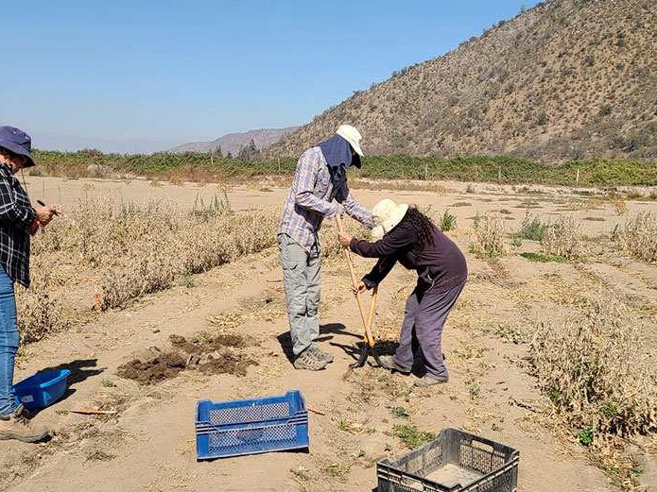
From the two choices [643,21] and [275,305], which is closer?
[275,305]

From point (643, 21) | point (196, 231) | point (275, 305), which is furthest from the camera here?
point (643, 21)

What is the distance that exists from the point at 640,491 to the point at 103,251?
319 inches

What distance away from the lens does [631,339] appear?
5.42m

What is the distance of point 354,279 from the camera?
603 centimetres

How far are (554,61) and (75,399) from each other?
6709cm

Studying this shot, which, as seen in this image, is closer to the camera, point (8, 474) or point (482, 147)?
point (8, 474)

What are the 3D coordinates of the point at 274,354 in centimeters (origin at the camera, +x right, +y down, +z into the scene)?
(-51, 103, 659)

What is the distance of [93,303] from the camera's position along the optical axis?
8295 millimetres

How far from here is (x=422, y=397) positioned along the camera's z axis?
18.9ft

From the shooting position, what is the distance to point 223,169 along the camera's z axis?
3888 cm

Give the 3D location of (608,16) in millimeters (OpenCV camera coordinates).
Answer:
(26319, -21602, 65159)

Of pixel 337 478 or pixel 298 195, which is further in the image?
pixel 298 195

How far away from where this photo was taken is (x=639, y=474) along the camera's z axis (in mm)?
4419

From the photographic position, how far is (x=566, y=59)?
64.4 m

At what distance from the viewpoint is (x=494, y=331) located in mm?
7730

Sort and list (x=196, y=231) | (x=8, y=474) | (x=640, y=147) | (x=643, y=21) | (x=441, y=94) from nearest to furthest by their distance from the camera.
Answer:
(x=8, y=474) → (x=196, y=231) → (x=640, y=147) → (x=643, y=21) → (x=441, y=94)

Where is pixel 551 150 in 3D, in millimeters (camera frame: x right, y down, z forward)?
(17924, -7668, 55726)

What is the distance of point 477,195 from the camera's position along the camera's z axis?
30261 mm

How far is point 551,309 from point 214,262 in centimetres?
513

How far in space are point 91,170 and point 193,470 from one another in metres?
36.3

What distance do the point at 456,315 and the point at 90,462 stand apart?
16.8 ft

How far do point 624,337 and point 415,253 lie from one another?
1757 mm
